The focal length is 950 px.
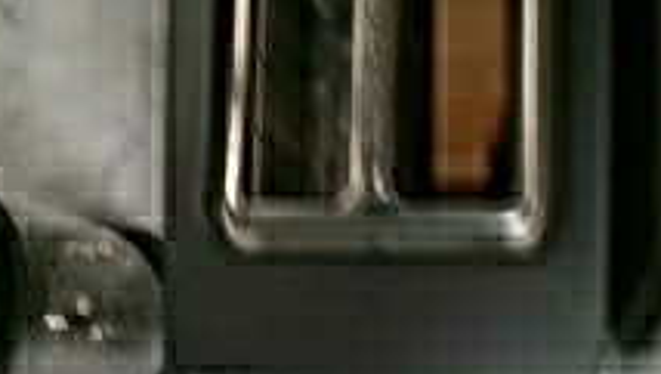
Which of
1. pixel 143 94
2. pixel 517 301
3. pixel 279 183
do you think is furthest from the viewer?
pixel 143 94

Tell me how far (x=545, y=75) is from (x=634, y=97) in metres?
0.028

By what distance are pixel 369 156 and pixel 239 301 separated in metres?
0.060

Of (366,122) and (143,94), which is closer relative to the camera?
(366,122)

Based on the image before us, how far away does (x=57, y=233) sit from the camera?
0.345 m

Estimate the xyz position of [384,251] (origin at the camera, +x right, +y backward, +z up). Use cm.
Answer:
(1.6, -28.9, -2.0)

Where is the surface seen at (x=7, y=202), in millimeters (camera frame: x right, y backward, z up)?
(-107, -312, -5)

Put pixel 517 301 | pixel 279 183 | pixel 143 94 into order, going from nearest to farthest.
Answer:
pixel 517 301 → pixel 279 183 → pixel 143 94

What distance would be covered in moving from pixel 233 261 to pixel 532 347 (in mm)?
93

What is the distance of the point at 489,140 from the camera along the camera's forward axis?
0.858ft

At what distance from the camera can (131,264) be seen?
416 mm

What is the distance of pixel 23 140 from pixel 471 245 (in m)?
0.311

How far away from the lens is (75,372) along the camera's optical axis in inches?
13.99

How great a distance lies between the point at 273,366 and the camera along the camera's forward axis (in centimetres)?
28.6

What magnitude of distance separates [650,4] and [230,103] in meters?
0.130

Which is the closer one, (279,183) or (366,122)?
(366,122)

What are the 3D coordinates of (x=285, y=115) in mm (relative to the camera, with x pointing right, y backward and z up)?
(-17, -356, 26)

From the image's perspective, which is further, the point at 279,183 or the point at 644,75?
the point at 279,183

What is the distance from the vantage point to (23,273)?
296 mm

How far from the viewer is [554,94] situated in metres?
0.287

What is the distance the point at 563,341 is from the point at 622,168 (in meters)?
0.060

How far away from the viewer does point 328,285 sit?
0.288 meters

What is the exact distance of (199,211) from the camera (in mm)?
298
